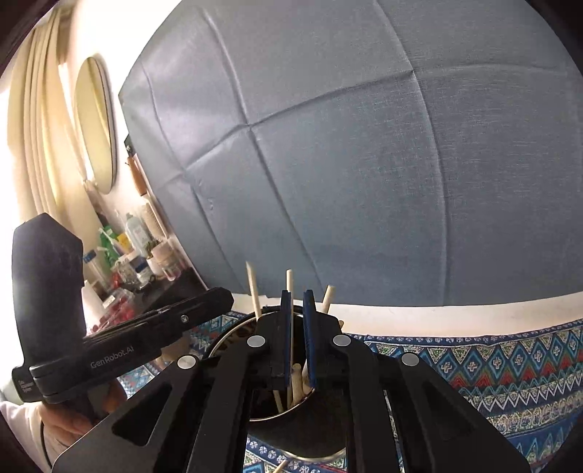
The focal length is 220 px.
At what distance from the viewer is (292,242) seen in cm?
33.4

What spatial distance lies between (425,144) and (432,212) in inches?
2.90

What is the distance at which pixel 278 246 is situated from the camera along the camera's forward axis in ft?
1.164

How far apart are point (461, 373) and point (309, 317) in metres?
0.247

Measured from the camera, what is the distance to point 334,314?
1.179ft

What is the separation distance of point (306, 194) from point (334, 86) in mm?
138

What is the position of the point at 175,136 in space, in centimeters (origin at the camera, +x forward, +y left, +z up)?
(33.4, 20.8, 19.2)

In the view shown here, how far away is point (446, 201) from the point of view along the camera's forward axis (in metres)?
0.191

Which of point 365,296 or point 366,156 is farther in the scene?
point 365,296

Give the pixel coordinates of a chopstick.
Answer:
(289, 282)

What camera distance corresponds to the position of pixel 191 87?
262mm

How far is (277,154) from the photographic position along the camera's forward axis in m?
0.262

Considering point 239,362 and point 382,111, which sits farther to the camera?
point 382,111

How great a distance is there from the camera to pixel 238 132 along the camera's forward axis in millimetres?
268

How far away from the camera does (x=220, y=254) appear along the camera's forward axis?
46.1 cm

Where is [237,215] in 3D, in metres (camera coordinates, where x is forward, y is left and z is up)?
(0.362, 0.088, 0.044)

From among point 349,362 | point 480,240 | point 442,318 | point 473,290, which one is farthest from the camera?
point 442,318

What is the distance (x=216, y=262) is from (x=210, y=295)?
1.201 ft
